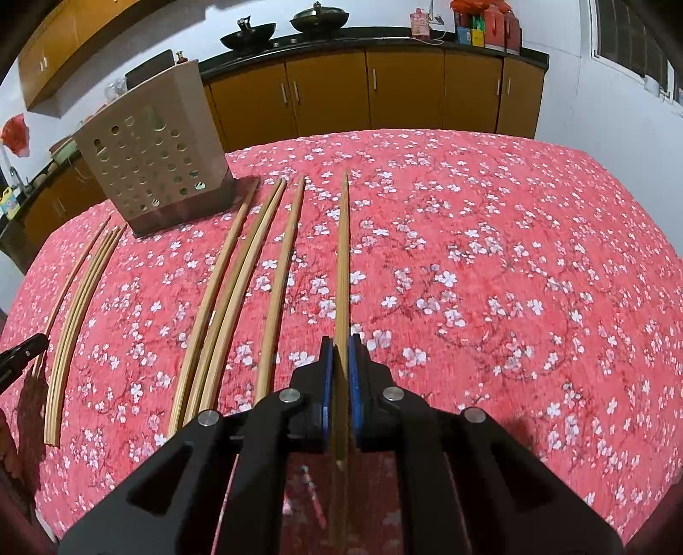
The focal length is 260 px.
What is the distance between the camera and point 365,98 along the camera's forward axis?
1078mm

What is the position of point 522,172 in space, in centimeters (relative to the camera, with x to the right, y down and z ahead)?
(20.8, -12.0, 23.2)

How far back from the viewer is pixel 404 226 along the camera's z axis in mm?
183

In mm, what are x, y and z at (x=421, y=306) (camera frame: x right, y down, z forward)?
(44, 16, 140)

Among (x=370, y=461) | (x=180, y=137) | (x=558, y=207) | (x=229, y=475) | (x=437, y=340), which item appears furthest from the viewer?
(x=558, y=207)

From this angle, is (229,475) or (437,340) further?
(437,340)

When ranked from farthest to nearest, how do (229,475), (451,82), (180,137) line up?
(451,82) > (180,137) > (229,475)

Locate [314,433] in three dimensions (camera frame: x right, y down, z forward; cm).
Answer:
(-0.7, 4.5, 6.6)

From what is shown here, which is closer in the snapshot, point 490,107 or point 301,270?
point 301,270

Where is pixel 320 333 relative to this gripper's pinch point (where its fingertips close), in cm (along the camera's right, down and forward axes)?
(-1.2, -0.7, 0.6)

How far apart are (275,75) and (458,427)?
4.423ft

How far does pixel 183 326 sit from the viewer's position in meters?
0.14

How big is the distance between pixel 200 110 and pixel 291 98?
1.13 meters

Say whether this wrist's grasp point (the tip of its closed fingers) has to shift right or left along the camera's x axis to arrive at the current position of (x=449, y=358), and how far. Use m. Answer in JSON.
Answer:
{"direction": "right", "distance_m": 0.053}

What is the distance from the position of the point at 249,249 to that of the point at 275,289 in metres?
0.04

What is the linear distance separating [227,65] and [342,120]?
2.148 ft

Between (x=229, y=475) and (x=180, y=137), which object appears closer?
(x=229, y=475)

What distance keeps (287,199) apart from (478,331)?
0.18 metres

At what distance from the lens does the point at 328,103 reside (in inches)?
42.59

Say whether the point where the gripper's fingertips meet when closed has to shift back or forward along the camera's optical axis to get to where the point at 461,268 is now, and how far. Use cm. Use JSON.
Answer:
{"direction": "forward", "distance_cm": 2.4}

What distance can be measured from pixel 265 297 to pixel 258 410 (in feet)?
0.30

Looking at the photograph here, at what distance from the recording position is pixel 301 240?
0.18m

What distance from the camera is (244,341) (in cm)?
13.7

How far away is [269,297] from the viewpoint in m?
0.15

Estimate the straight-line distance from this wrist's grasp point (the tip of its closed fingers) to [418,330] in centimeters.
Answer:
4.0

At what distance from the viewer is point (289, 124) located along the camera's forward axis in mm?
1139

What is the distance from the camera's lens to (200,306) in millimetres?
149
